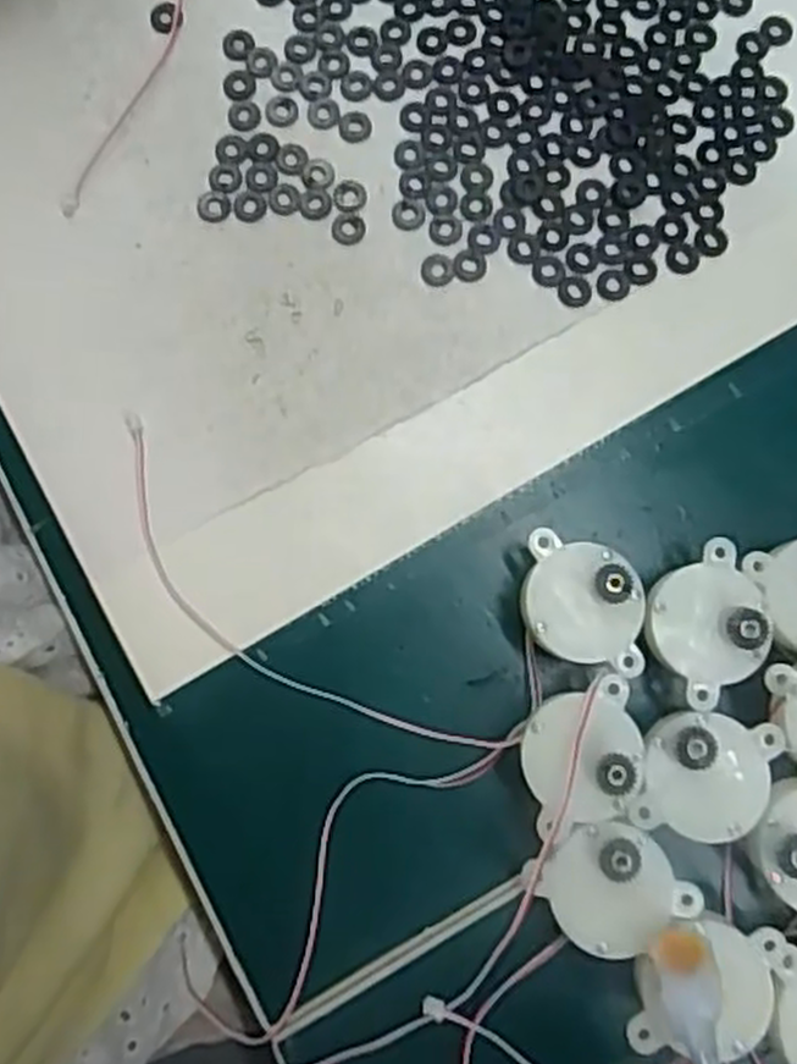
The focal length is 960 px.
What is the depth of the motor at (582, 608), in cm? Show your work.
Edges: (582, 541), (582, 668)
Actual span ≈ 3.6 cm
Span in pixels = 668 - 541 = 127 px
Distance = focal length · actual span / span in pixels = 960 · 3.6 / 127 = 27.2 cm
